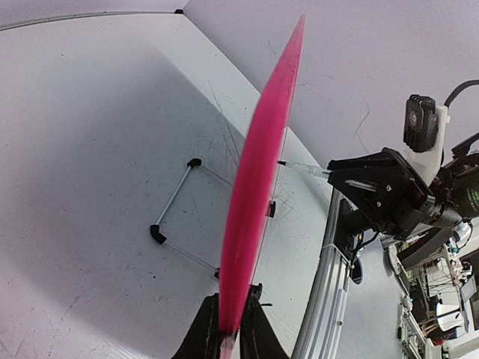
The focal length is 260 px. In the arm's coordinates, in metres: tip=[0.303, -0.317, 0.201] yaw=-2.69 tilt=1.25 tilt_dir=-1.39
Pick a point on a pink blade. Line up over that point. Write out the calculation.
Pink blade: pixel (255, 176)
Spot straight below the gripper: (111, 323)
Offset right in the image: about -0.045 m, ignoring height (the point only appears right of the landing spot because of the viewpoint)
Offset up in the image: about 0.004 m
Image right, in the arm's axes = (cos(yaw), sin(yaw)) = (cos(-2.69), sin(-2.69)) = (-0.900, -0.436)
Image up, in the arm's axes = (-sin(yaw), cos(yaw)) = (0.436, -0.900)
Move = offset right * image right + offset up * image up = -0.045 * (-0.900, -0.436) + 0.004 * (0.436, -0.900) = (0.042, 0.016) m
Goal = tip + move = (0.303, -0.317) + (0.042, 0.016) = (0.345, -0.301) m
Length of the move = sqrt(0.042^2 + 0.016^2) = 0.045 m
Lined up before the move (within 0.02 m)? 0.045 >= 0.02, so no
